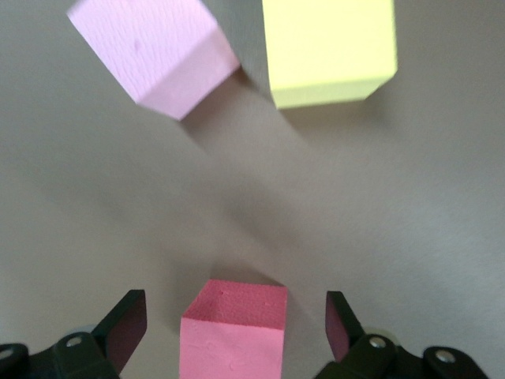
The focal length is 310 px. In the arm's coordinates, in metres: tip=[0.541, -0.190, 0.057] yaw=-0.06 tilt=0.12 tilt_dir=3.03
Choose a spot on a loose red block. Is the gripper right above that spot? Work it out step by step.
Loose red block: at (233, 336)
Where the gripper would land: (251, 269)
Offset right in the image ≈ -0.003 m
Offset up in the image ≈ -0.019 m
Image right, in the arm's axes = (cos(yaw), sin(yaw)) = (cos(-0.06), sin(-0.06)) = (0.998, -0.060)
Image up, in the arm's axes = (-sin(yaw), cos(yaw)) = (0.060, 0.998)
Move = offset right * image right + offset up * image up = -0.003 * (0.998, -0.060) + (-0.019) * (0.060, 0.998) = (-0.004, -0.019) m
Goal = tip + move = (0.541, -0.190) + (-0.004, -0.019) = (0.537, -0.209) m
Distance to move = sqrt((-0.004)^2 + (-0.019)^2) = 0.019 m
Lined up (within 0.02 m)? 0.019 < 0.02, so yes
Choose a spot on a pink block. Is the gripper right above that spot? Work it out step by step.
Pink block: at (153, 52)
Where the gripper would land: (251, 269)
Offset right in the image ≈ -0.040 m
Offset up in the image ≈ 0.136 m
Image right, in the arm's axes = (cos(yaw), sin(yaw)) = (cos(-0.06), sin(-0.06)) = (0.998, -0.060)
Image up, in the arm's axes = (-sin(yaw), cos(yaw)) = (0.060, 0.998)
Move = offset right * image right + offset up * image up = -0.040 * (0.998, -0.060) + 0.136 * (0.060, 0.998) = (-0.032, 0.138) m
Goal = tip + move = (0.541, -0.190) + (-0.032, 0.138) = (0.509, -0.052) m
Distance to move = sqrt((-0.032)^2 + 0.138^2) = 0.142 m
Lined up (within 0.02 m)? 0.142 >= 0.02, so no
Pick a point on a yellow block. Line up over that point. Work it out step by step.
Yellow block: at (327, 47)
Where the gripper would land: (251, 269)
Offset right in the image ≈ 0.048 m
Offset up in the image ≈ 0.131 m
Image right, in the arm's axes = (cos(yaw), sin(yaw)) = (cos(-0.06), sin(-0.06)) = (0.998, -0.060)
Image up, in the arm's axes = (-sin(yaw), cos(yaw)) = (0.060, 0.998)
Move = offset right * image right + offset up * image up = 0.048 * (0.998, -0.060) + 0.131 * (0.060, 0.998) = (0.056, 0.128) m
Goal = tip + move = (0.541, -0.190) + (0.056, 0.128) = (0.597, -0.062) m
Distance to move = sqrt(0.056^2 + 0.128^2) = 0.140 m
Lined up already (within 0.02 m)? 0.140 >= 0.02, so no
